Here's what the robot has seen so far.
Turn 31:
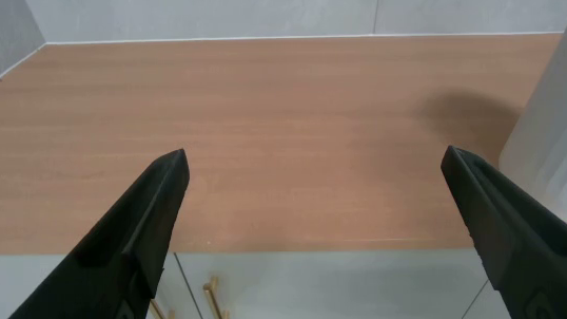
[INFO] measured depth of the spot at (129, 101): 597 mm
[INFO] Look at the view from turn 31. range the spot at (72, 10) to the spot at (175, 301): 693 mm
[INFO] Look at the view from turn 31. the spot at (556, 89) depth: 345 mm
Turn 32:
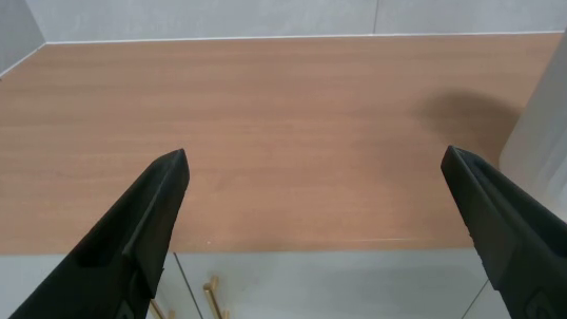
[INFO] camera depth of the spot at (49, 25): 802 mm
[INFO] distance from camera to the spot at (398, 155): 465 mm
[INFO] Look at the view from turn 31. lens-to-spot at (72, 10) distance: 778 mm
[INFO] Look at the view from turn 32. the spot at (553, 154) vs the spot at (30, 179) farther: the spot at (30, 179)
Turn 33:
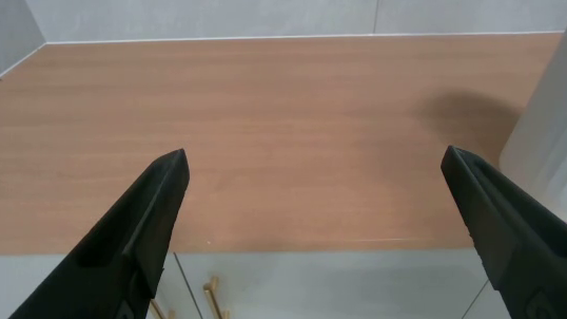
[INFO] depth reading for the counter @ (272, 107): 573 mm
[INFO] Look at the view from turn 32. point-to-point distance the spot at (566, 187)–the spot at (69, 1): 941 mm
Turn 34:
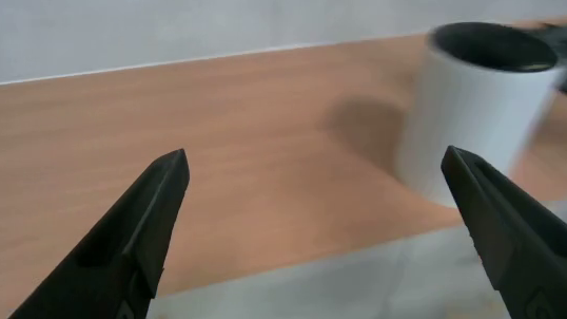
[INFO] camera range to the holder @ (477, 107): 370 mm
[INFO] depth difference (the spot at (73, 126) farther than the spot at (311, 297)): 158 mm
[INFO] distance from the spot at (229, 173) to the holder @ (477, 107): 337 mm
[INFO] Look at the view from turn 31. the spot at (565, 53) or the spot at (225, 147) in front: the spot at (565, 53)
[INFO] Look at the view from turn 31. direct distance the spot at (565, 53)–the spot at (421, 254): 245 mm
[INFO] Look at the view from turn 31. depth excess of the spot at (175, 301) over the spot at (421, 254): 77 mm
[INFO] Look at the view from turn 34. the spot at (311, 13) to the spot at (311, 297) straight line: 650 mm
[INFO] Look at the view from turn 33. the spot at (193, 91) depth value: 624 mm
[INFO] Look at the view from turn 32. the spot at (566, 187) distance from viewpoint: 356 mm
